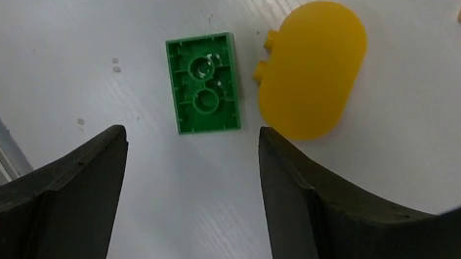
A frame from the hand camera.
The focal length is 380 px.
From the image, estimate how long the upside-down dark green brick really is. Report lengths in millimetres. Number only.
47
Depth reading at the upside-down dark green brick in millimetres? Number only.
189
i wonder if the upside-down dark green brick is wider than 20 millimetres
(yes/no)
Yes
